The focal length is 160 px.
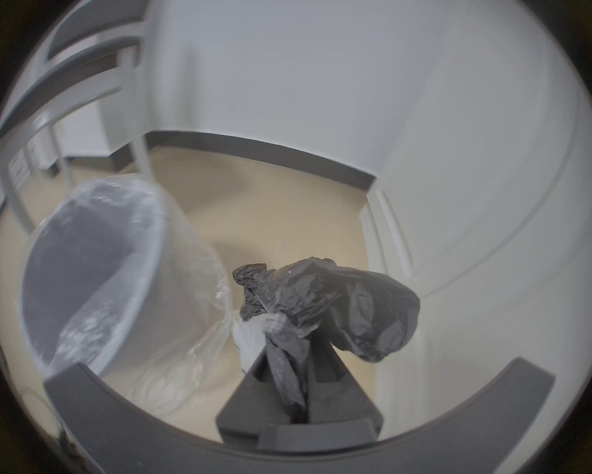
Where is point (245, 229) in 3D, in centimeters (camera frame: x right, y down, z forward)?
(-13.9, -2.3, 42.5)

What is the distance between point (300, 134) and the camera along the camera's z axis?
1.923ft

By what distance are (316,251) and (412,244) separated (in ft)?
0.795

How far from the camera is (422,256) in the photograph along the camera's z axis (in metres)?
0.248

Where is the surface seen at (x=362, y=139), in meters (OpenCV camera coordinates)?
(0.272, -0.403, 0.567)

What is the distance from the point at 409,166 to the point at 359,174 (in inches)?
15.21

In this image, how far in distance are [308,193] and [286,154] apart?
0.721 feet

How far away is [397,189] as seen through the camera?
14.19 inches

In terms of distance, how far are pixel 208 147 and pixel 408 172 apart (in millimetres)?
807

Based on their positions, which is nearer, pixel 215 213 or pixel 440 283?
pixel 440 283

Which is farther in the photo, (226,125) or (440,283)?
(226,125)

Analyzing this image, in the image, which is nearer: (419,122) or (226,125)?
(419,122)

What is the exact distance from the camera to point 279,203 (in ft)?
1.728

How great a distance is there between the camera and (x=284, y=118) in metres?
0.541

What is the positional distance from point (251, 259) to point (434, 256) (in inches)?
14.85

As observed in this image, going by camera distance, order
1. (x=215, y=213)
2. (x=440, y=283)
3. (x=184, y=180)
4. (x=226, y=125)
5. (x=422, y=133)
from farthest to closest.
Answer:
(x=226, y=125), (x=184, y=180), (x=215, y=213), (x=422, y=133), (x=440, y=283)

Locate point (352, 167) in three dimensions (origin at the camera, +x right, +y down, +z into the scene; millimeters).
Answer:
(255, -316, 667)

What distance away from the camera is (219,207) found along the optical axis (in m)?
0.449

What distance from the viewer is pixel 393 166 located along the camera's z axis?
0.391 meters

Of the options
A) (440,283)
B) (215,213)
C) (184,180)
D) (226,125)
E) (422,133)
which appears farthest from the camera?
(226,125)

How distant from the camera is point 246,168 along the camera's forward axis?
0.623 m

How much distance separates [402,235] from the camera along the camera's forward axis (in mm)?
317

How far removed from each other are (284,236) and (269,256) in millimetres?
82
